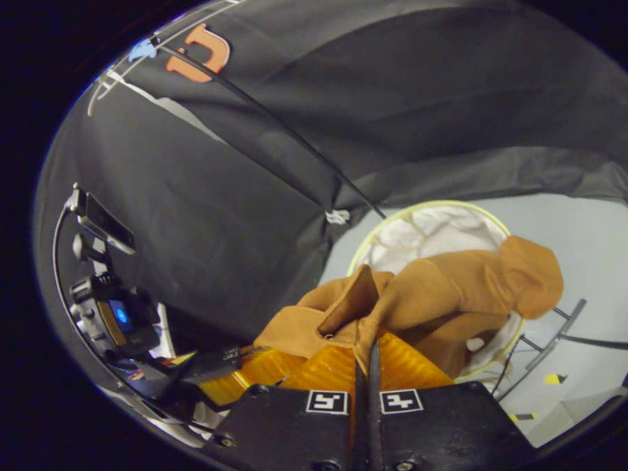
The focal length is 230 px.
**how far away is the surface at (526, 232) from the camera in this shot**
0.448 m

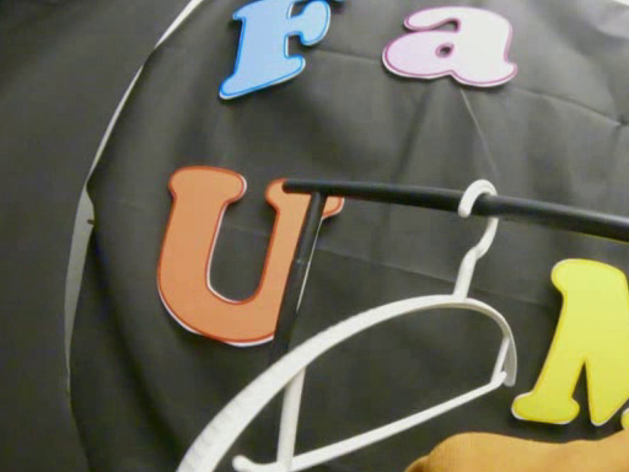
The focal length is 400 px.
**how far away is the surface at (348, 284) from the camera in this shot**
0.551 m

